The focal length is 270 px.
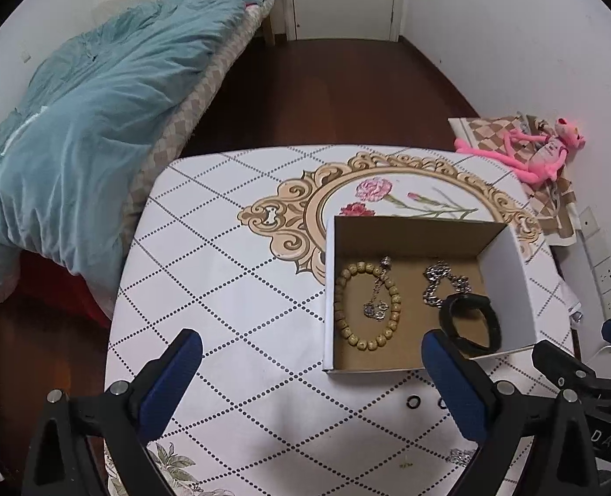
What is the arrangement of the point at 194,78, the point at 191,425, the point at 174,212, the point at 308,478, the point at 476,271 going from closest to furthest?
the point at 308,478 → the point at 191,425 → the point at 476,271 → the point at 174,212 → the point at 194,78

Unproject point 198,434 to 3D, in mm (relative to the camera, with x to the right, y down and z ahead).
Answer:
(-102, 174, 192)

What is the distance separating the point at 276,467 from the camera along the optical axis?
177mm

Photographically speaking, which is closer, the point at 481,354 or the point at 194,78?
the point at 481,354

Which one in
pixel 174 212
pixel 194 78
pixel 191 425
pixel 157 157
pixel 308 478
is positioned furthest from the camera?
pixel 194 78

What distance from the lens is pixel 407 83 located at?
1.282m

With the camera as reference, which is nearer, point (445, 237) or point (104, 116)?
point (445, 237)

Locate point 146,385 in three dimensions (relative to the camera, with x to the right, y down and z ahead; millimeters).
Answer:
(-51, 43, 66)

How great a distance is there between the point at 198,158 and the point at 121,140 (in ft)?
0.411

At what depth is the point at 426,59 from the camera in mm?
1356

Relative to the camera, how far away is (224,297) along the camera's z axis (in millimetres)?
259

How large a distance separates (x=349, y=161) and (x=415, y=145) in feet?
2.745

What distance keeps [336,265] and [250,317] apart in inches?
3.87

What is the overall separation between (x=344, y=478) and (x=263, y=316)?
17.5 cm

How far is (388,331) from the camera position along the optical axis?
22.6 centimetres

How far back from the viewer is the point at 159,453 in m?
0.178

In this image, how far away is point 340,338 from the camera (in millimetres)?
231

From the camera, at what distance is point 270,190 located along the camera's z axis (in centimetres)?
32.2

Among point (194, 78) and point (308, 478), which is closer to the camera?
point (308, 478)

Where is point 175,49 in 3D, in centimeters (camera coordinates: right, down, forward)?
(-28.4, -43.3, 41.0)

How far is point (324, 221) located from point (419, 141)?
3.146 feet

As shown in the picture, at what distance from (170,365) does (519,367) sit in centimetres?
31.3

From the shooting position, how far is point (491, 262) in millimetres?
226
